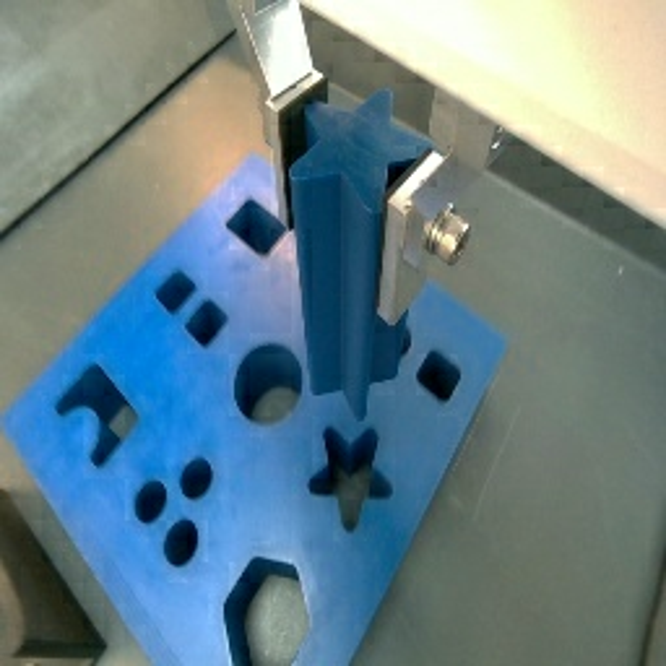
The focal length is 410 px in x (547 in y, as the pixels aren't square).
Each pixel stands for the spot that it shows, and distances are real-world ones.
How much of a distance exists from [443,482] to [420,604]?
0.060 meters

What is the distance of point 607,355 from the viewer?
1.008 ft

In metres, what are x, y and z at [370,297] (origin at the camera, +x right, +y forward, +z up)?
(0.014, 0.128, 0.008)

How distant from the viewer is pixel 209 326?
0.294 m

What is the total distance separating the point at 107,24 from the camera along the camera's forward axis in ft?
1.385

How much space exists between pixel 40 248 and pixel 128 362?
0.191 metres

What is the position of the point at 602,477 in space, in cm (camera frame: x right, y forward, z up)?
(18.7, 27.1, -7.3)

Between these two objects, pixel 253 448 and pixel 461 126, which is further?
pixel 253 448

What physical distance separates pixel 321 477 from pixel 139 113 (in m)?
0.382

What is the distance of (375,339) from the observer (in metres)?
0.155

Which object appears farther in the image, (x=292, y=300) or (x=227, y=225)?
(x=227, y=225)

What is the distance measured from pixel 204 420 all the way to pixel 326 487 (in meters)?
0.080

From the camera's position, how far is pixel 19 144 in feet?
1.258

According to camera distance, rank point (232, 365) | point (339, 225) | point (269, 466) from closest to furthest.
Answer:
point (339, 225), point (269, 466), point (232, 365)

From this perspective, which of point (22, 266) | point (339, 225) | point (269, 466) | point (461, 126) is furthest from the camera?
point (22, 266)

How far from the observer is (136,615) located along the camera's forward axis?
0.204 meters

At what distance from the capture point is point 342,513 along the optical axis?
266 millimetres

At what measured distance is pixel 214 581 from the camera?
20.9cm

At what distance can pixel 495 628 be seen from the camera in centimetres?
23.9

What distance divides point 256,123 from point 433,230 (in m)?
0.372

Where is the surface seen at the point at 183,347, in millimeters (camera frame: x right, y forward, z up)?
(-93, 266, -7)

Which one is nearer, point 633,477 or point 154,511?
point 154,511

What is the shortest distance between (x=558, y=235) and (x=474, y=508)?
20.5 cm
